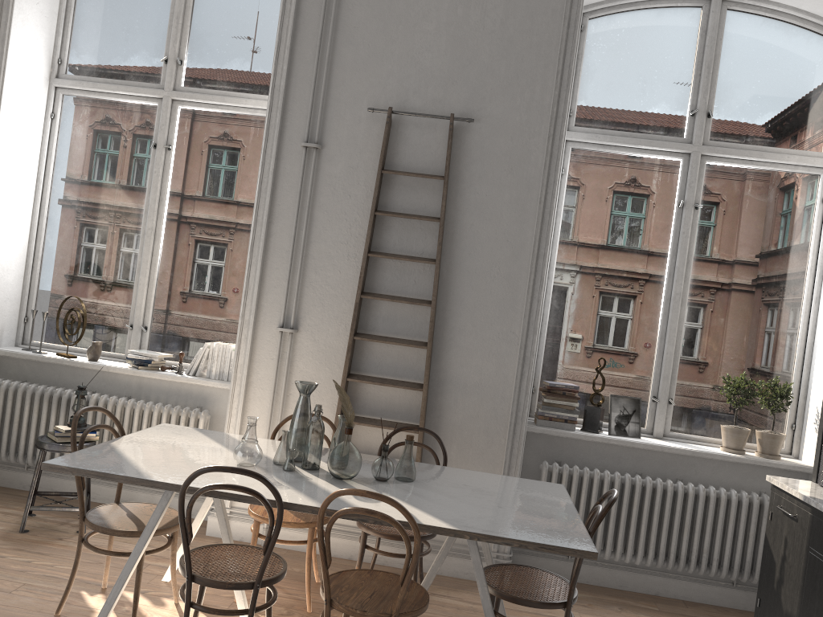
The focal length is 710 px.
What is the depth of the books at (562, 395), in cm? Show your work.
Endpoints: (541, 394), (579, 398)
True size ~ 24.8 cm
Size in pixels = sqrt((579 - 541)**2 + (398 - 394)**2) = 38 px
Distance = focal length * true size / size in pixels = 710 * 24.8 / 38 = 463.4 cm
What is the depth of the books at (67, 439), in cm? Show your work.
Endpoints: (46, 436), (98, 438)
True size ~ 31.8 cm
Size in pixels = sqrt((98 - 46)**2 + (438 - 436)**2) = 52 px
Distance = focal length * true size / size in pixels = 710 * 31.8 / 52 = 434.2 cm
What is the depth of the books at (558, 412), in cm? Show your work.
Endpoints: (538, 408), (578, 415)
True size ~ 26.5 cm
Size in pixels = sqrt((578 - 538)**2 + (415 - 408)**2) = 41 px
Distance = focal length * true size / size in pixels = 710 * 26.5 / 41 = 458.9 cm
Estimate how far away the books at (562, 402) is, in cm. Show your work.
Endpoints: (542, 399), (578, 405)
True size ~ 23.9 cm
Size in pixels = sqrt((578 - 542)**2 + (405 - 399)**2) = 36 px
Distance = focal length * true size / size in pixels = 710 * 23.9 / 36 = 471.4 cm
